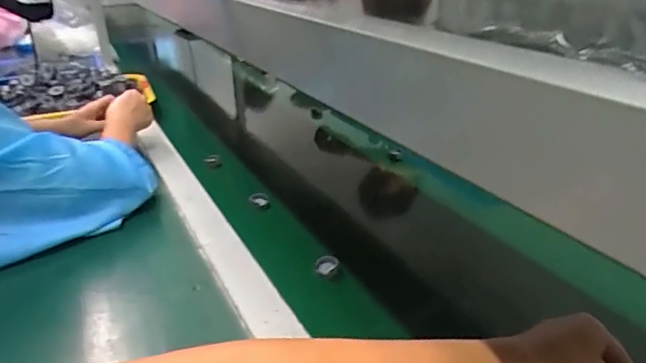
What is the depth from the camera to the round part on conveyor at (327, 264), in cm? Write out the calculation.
Opposite edges: (314, 265), (339, 265)
True size across the line of sight: about 3.0 cm
Size in the image = 339 - 314 = 25 px
Focal length: about 480 px
Distance from the camera = focal length * true size / size in the image = 480 * 3.0 / 25 = 57.6 cm
